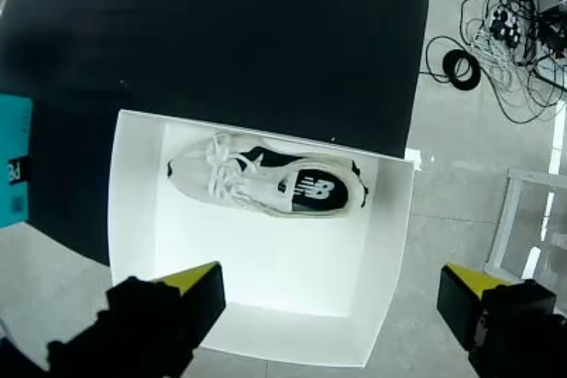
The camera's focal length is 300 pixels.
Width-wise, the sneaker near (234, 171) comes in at 3.4 inches.
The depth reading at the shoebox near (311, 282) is 19.0 inches.
